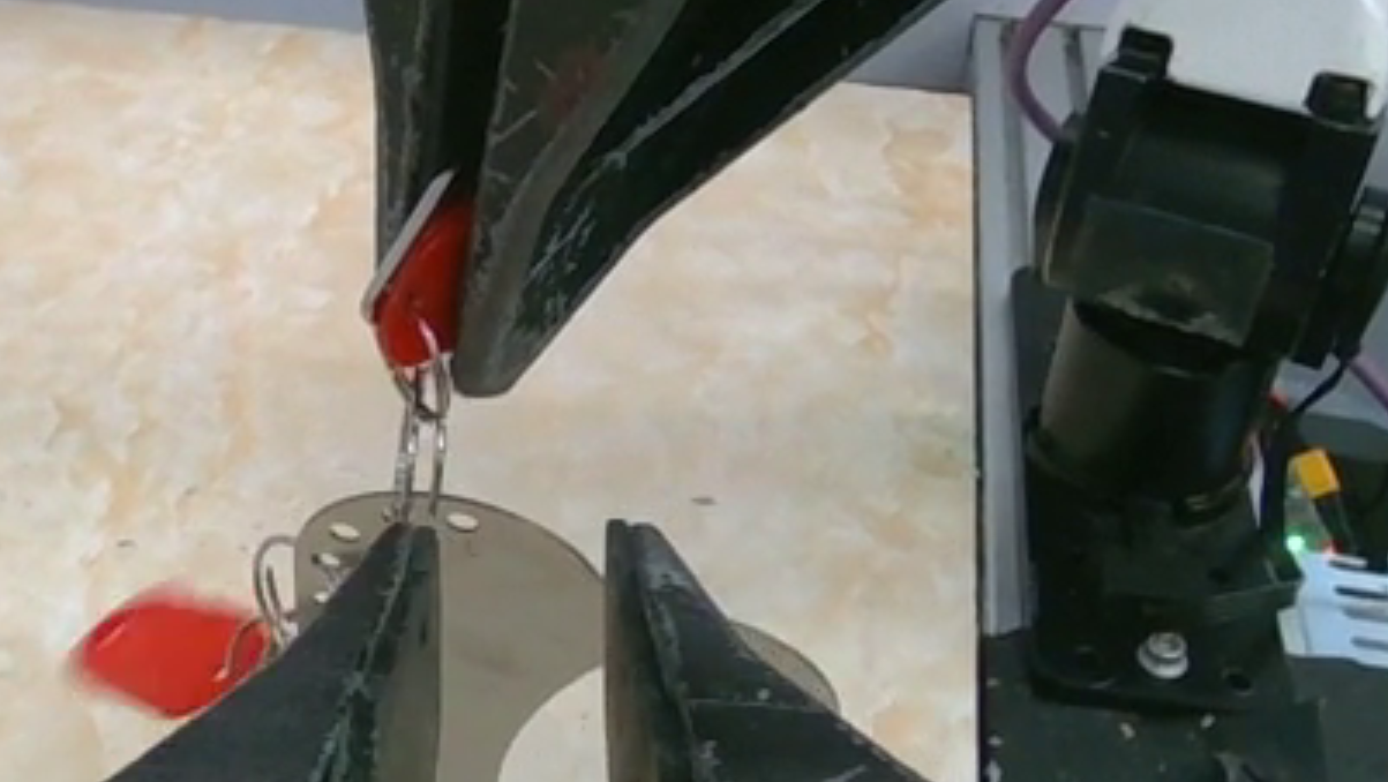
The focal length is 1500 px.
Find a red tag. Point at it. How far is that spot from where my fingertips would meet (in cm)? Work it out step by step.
Where the fingertips would meet: at (523, 569), depth ≈ 14.9 cm
Red tag: at (167, 652), depth ≈ 43.3 cm
Ahead = object depth − fingertip depth = 43.3 − 14.9 = 28.4 cm
Right of the fingertips ≈ -10.3 cm
Down from the fingertips ≈ 6.1 cm
Distance = √(ahead² + right² + down²) = √(28.4² + (-10.3)² + 6.1²) = 30.8 cm
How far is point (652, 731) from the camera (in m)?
0.108
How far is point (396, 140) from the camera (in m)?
0.153
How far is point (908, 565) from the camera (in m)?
0.458
